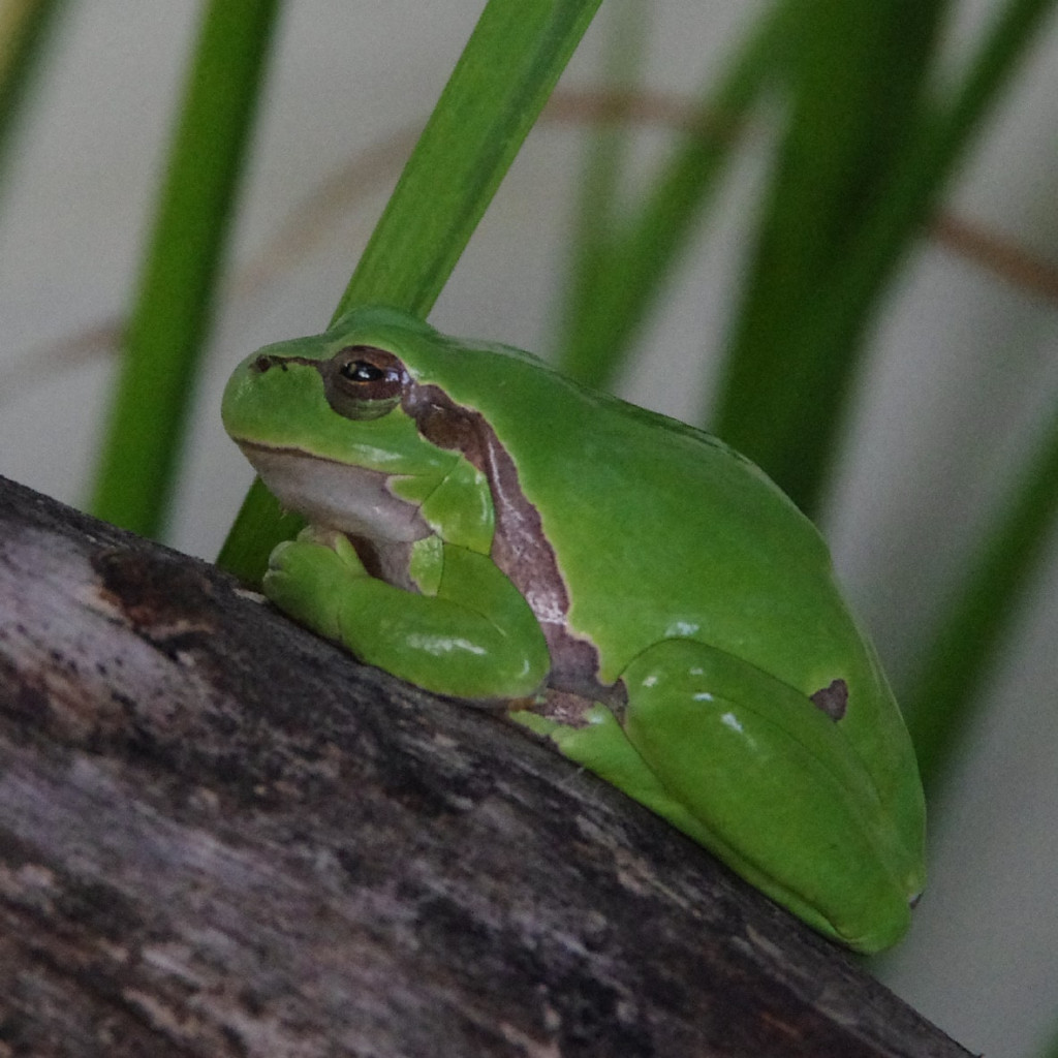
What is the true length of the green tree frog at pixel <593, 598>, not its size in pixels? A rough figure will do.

4 cm.

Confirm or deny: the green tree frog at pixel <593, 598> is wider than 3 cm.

No.

